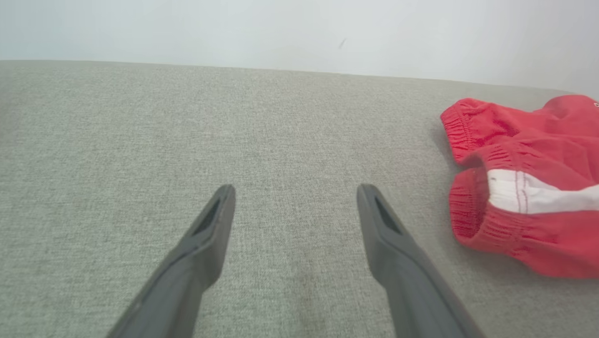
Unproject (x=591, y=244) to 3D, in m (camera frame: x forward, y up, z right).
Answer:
(0.157, -0.041, 0.160)

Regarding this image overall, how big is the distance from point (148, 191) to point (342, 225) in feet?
0.41

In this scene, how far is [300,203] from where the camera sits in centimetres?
19.6

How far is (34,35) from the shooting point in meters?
0.47

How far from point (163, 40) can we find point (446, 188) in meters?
0.51

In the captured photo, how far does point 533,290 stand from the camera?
0.17m

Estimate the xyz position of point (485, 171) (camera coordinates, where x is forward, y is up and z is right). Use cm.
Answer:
(18.9, -0.1, 11.7)

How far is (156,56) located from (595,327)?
62.7 centimetres

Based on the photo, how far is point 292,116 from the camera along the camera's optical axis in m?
0.28

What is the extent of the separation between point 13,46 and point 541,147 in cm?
70.5

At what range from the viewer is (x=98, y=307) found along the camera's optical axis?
0.430 ft

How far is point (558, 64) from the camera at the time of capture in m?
0.70

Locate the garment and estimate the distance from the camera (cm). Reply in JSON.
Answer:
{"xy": [566, 191], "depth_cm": 15.7}

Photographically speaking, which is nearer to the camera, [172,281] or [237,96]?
[172,281]

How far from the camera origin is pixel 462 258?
0.600 feet

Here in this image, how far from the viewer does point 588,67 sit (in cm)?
72.3

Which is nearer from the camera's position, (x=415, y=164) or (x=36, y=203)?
(x=36, y=203)
